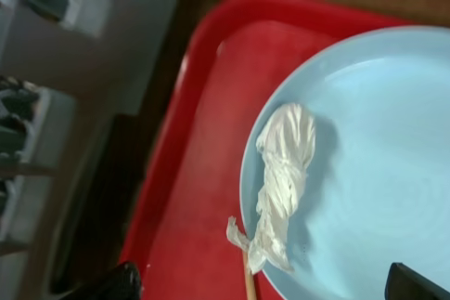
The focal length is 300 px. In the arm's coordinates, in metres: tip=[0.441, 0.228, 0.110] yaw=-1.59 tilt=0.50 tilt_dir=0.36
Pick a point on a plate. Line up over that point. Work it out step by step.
Plate: pixel (433, 196)
Spot straight below the gripper: (294, 225)
Offset right in the picture ≈ 0.085 m
Offset up in the picture ≈ 0.021 m
Picture right, in the arm's axes = (cos(yaw), sin(yaw)) = (cos(-1.59), sin(-1.59)) = (-0.019, -1.000)
Picture up, in the arm's axes = (-sin(yaw), cos(yaw)) = (1.000, -0.019)
Move = offset right * picture right + offset up * picture up = 0.085 * (-0.019, -1.000) + 0.021 * (1.000, -0.019) = (0.019, -0.085) m
New position = tip + move = (0.441, 0.228) + (0.019, -0.085) = (0.460, 0.143) m
Distance to move = sqrt(0.019^2 + (-0.085)^2) = 0.087 m
Lined up before the move (within 0.02 m)? 0.087 >= 0.02, so no
